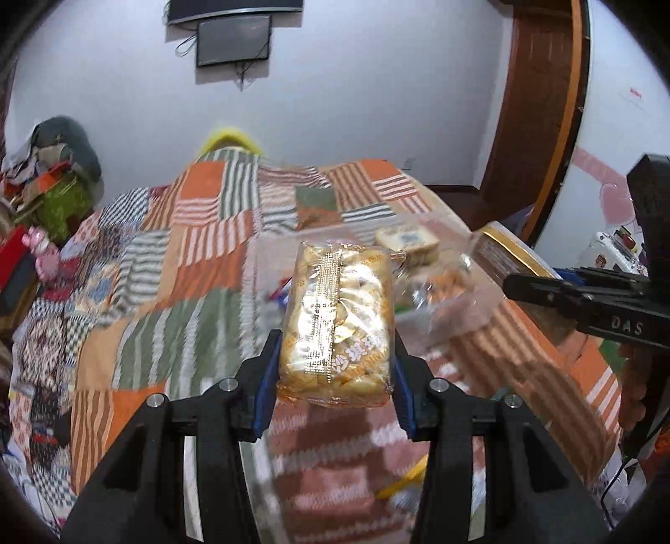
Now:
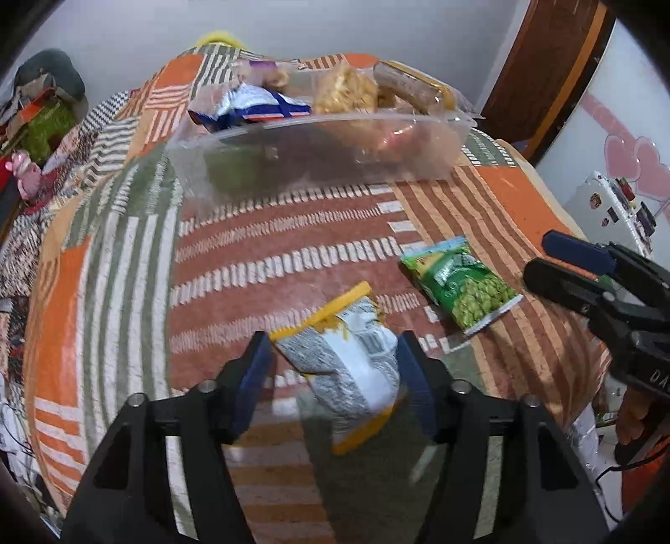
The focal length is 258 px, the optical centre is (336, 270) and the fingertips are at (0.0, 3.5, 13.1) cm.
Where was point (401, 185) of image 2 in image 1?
[454, 341]
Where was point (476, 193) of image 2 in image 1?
[509, 329]
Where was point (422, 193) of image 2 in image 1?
[470, 345]
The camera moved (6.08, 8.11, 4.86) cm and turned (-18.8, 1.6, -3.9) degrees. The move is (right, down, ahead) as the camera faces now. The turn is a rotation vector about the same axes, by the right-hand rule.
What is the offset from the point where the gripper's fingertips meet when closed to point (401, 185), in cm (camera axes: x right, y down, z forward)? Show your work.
Same point in image 1: (454, 341)
Lens distortion: too large to triangulate
Estimated depth ≈ 23.1 cm
Right of the camera ≈ 6.2 cm
Down from the camera ≈ -8.1 cm
Offset = (right, down, depth) − fingertips = (6.2, -8.1, 23.1) − (0.0, 3.5, 13.1) = (6.2, -11.6, 10.0) cm
Is that point where the fingertips would close? no
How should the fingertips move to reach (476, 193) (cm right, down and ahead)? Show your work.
Same point in image 1: (509, 329)
Lens distortion: too large to triangulate
Estimated depth ≈ 23.6 cm
Right of the camera ≈ 14.9 cm
Down from the camera ≈ -8.2 cm
Offset = (right, down, depth) − fingertips = (14.9, -8.2, 23.6) − (0.0, 3.5, 13.1) = (14.9, -11.7, 10.5) cm
Is that point where the fingertips would close? no
